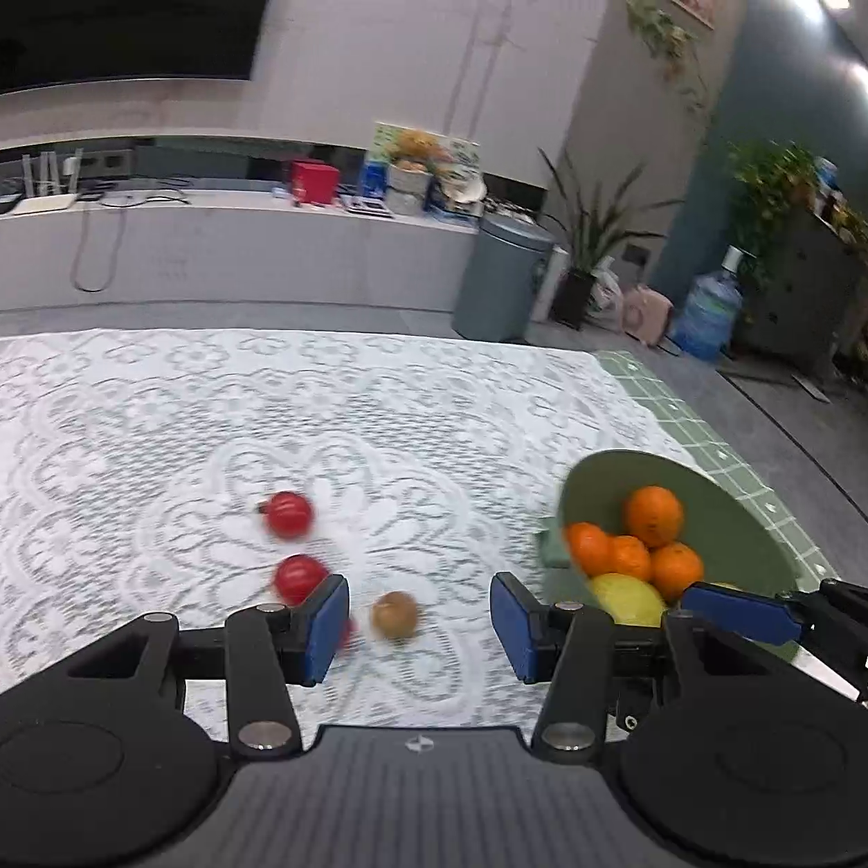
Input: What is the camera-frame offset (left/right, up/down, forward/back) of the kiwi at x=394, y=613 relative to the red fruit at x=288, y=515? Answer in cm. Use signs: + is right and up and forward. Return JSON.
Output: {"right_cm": 6.7, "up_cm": -5.1, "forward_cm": -3.6}
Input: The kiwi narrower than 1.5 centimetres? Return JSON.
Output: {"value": false}
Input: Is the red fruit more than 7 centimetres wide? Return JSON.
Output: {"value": false}
